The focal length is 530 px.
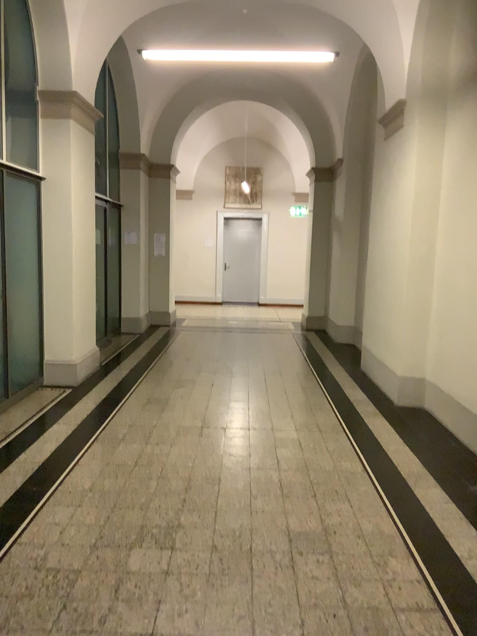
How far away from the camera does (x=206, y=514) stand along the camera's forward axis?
3023mm

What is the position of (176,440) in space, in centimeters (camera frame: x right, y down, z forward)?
(-47, 100, 412)

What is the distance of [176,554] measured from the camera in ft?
8.64

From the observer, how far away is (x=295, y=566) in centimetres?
256

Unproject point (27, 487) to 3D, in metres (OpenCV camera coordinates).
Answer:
(-1.31, 1.09, 3.31)

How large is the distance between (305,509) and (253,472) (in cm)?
56

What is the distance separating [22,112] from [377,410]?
428 centimetres

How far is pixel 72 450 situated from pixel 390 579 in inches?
93.9

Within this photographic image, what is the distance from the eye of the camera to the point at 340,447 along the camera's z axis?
13.4 ft

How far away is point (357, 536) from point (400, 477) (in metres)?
0.87

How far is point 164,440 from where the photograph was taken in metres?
4.12

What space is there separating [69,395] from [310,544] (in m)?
2.98

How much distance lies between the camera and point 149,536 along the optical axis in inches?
109

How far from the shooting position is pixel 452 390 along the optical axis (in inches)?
182

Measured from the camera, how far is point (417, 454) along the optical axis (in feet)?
13.1

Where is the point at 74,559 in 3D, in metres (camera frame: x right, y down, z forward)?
(-0.79, 1.20, 2.57)

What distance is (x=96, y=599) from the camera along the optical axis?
7.48 feet
